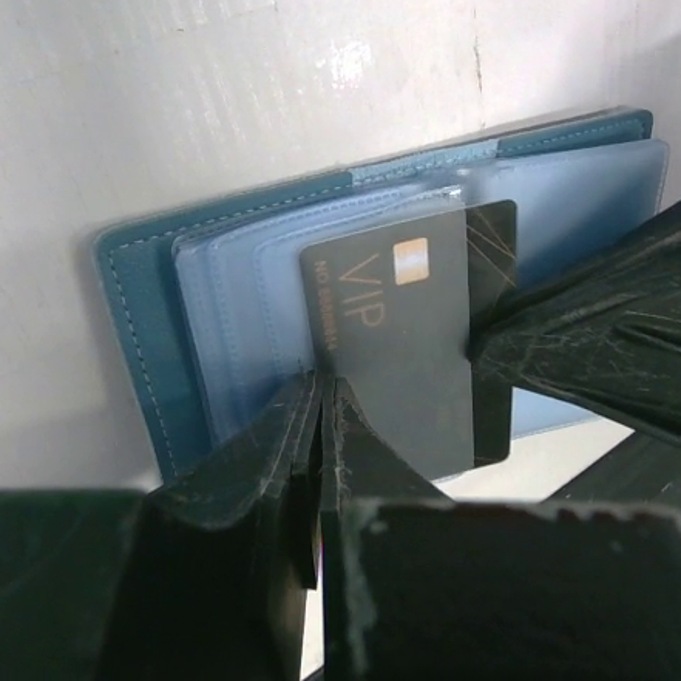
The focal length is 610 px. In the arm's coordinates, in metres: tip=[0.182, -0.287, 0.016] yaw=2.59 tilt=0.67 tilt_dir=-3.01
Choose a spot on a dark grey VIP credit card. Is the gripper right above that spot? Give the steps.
Dark grey VIP credit card: at (386, 287)
Spot straight below the gripper: (303, 363)
Offset right in the picture ≈ 0.019 m
Offset up in the picture ≈ 0.021 m
Picture right, in the arm's axes = (cos(yaw), sin(yaw)) = (cos(2.59), sin(2.59)) = (-0.852, 0.524)
Picture up, in the arm's axes = (-sin(yaw), cos(yaw)) = (-0.524, -0.852)
Move = offset right × picture right + offset up × picture up = 0.019 × (-0.852, 0.524) + 0.021 × (-0.524, -0.852) = (-0.027, -0.008) m
Target = tip + move = (0.182, -0.287) + (-0.027, -0.008) = (0.155, -0.295) m
Distance to move = √((-0.027)² + (-0.008)²) = 0.028 m
Lined up (within 0.02 m)? 0.028 ≥ 0.02, so no
